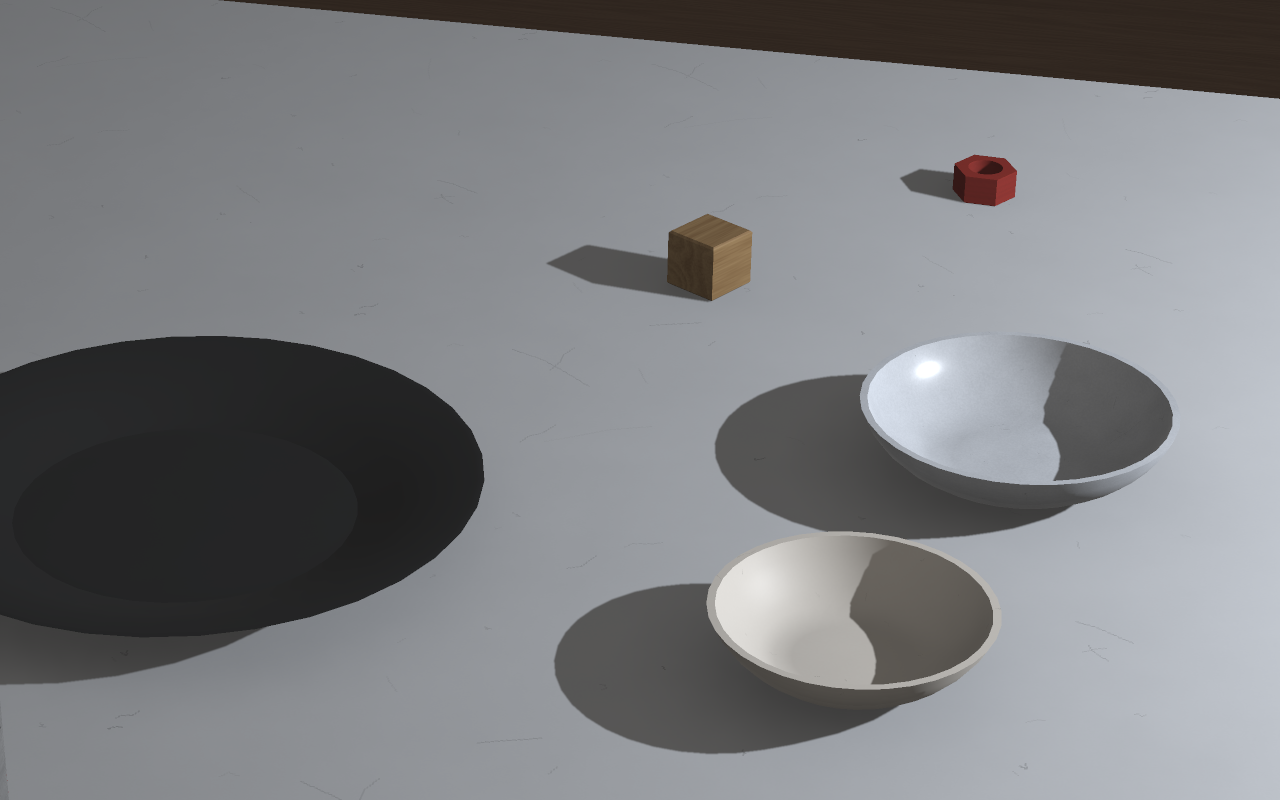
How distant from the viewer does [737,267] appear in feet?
4.623

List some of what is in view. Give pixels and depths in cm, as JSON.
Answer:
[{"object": "nut", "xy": [984, 180], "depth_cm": 149.2}, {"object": "cube", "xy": [709, 257], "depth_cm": 139.5}]

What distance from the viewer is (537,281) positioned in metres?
1.418

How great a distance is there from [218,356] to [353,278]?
0.119 m

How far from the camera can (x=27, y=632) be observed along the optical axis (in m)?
1.159

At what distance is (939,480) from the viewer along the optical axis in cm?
122.8

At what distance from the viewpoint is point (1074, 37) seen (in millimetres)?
4060

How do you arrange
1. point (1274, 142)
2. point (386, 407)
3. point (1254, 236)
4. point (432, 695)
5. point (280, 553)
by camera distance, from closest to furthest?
1. point (432, 695)
2. point (280, 553)
3. point (386, 407)
4. point (1254, 236)
5. point (1274, 142)

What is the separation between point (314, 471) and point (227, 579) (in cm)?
8.5

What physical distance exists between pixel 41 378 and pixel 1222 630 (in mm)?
478

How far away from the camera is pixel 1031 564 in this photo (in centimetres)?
121.6

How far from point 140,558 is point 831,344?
33.0 centimetres

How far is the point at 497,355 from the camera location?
4.447 feet

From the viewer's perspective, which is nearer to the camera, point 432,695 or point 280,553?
point 432,695

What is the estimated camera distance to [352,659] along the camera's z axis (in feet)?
3.768

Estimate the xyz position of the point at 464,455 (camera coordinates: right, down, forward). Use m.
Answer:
(-0.068, 0.021, 1.241)

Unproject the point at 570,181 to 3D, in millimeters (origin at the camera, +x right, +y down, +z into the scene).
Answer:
(-33, -103, 1511)

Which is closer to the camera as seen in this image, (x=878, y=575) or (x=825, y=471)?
(x=878, y=575)
